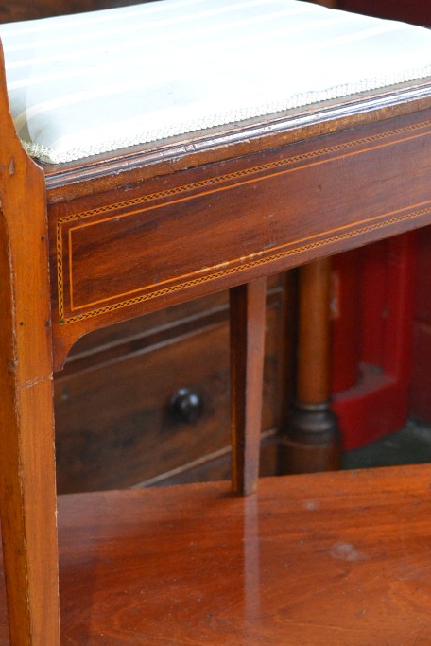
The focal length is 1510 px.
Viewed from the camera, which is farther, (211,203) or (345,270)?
(345,270)

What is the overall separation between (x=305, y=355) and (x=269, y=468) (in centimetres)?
19

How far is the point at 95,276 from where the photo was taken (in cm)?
97

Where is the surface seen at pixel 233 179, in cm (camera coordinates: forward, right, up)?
(103, 1, 10)

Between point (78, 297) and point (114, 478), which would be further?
point (114, 478)

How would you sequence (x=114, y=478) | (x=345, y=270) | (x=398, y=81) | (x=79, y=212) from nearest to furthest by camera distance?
(x=79, y=212), (x=398, y=81), (x=114, y=478), (x=345, y=270)

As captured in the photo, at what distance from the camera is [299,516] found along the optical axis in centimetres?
154

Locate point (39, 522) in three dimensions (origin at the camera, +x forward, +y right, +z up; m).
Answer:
(0.97, -0.11, -0.13)

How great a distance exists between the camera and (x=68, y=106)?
0.97 metres

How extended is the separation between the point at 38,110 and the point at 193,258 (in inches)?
5.8

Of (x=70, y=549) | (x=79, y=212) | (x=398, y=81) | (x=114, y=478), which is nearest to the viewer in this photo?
(x=79, y=212)

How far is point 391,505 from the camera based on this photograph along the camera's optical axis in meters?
1.57

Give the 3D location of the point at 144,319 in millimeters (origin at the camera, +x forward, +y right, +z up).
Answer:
(1989, -94, 5)

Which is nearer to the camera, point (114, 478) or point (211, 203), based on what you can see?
point (211, 203)

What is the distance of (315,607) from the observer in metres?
1.38

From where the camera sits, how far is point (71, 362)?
1913mm

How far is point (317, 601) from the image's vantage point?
1.39 meters

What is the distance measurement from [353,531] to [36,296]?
685 millimetres

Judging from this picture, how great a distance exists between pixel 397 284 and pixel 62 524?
105cm

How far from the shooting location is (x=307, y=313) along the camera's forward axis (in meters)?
2.19

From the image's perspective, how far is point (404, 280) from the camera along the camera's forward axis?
2.43 metres

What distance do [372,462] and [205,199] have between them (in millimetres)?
1525

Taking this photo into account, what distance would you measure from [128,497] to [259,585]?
23 centimetres
